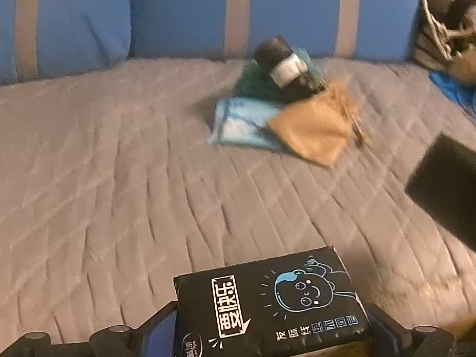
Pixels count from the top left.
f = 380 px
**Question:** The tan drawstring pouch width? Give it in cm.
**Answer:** 8.2

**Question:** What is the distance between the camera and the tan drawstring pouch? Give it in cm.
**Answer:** 44.2

